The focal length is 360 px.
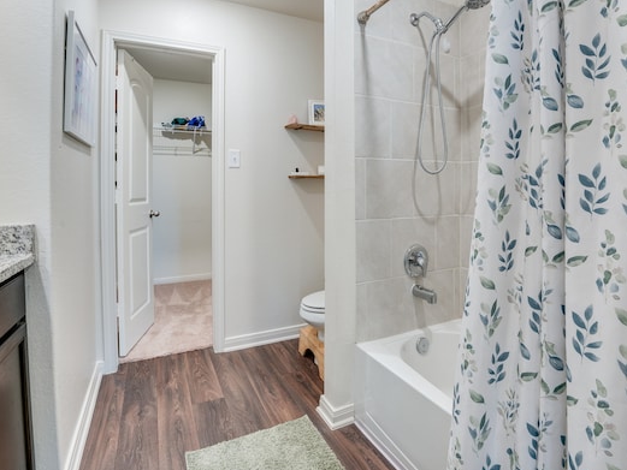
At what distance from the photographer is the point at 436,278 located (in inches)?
73.0

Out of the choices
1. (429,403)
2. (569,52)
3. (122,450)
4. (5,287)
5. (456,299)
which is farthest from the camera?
(456,299)

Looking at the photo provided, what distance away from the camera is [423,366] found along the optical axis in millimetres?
1751

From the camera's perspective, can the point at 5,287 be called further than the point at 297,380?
No

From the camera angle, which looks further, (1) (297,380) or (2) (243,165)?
(2) (243,165)

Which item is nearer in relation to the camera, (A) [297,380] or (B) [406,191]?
(B) [406,191]

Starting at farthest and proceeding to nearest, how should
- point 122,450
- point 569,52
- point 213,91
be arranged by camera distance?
point 213,91 > point 122,450 > point 569,52

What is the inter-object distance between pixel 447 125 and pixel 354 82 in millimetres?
580

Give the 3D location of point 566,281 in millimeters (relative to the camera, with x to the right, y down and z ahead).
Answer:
(438, 81, 600)

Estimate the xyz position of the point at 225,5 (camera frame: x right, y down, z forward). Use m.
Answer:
(-0.59, -1.55, 2.43)

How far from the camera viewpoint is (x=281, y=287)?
2.70m

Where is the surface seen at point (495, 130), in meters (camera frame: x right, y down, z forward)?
(0.38, -0.22, 0.73)

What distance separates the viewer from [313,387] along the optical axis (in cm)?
202

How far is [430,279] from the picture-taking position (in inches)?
72.3

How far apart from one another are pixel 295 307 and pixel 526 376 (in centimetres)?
217

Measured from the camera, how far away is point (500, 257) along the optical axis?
737 mm

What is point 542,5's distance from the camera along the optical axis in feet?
2.11

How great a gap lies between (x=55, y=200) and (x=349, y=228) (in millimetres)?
1130

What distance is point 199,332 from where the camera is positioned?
9.34 ft

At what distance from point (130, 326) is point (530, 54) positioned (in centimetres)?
261

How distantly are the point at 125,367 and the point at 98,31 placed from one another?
2011mm

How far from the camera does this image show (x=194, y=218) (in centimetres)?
459

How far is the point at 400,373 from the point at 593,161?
3.60 ft
